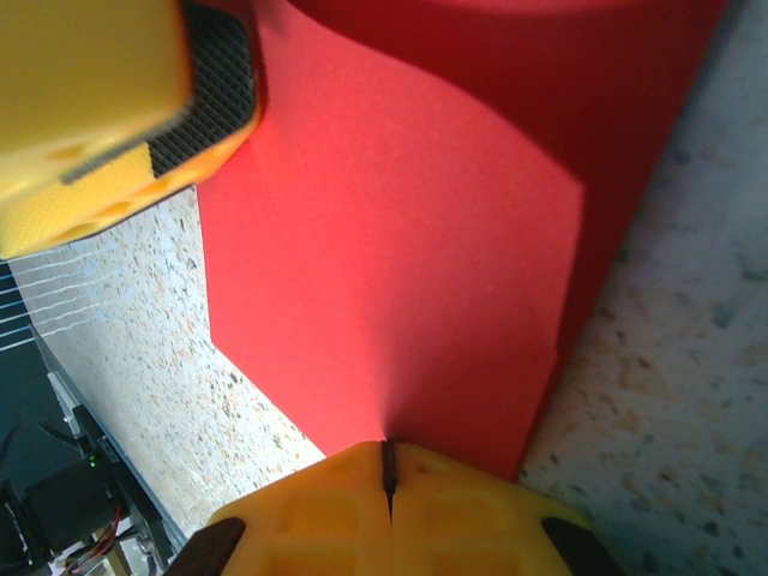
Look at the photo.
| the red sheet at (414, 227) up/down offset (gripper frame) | up by 5 cm |
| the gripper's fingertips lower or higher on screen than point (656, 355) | lower |
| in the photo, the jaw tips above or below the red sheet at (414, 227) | below |
